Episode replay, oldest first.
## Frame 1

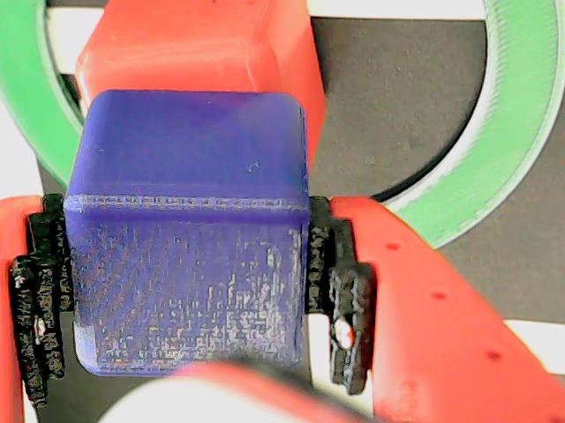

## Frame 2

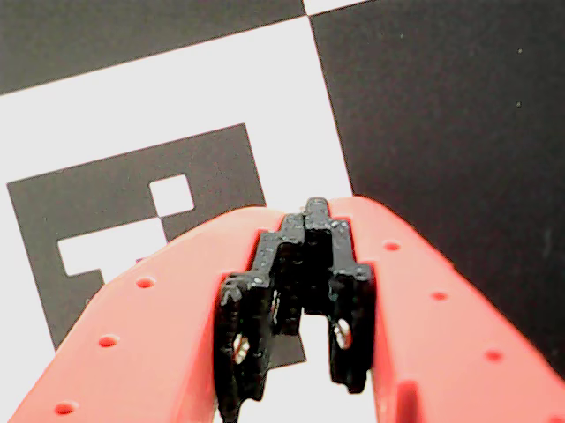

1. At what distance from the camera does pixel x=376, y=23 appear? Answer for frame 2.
I'd estimate 8.4 centimetres.
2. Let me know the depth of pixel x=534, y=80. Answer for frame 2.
I'd estimate 8.3 centimetres.
